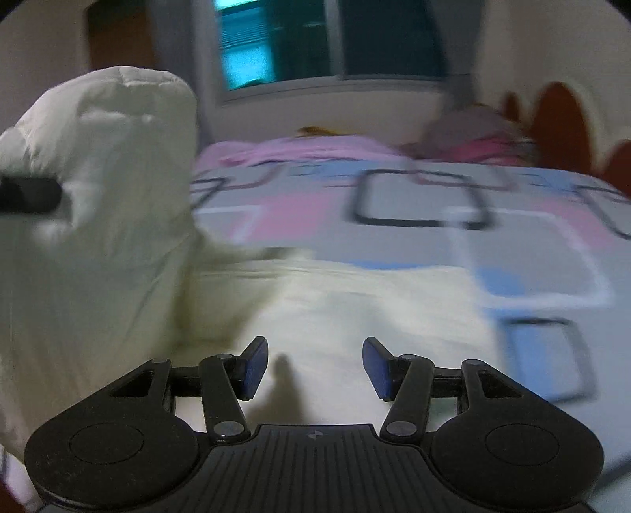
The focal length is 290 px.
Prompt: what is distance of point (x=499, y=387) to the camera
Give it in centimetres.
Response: 7.1 centimetres

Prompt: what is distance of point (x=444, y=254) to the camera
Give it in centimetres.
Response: 36.7 centimetres

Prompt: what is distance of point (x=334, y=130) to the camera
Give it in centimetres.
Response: 184.5 centimetres

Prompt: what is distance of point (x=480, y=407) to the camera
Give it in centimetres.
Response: 5.9 centimetres

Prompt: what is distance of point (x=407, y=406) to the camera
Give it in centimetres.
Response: 6.6 centimetres

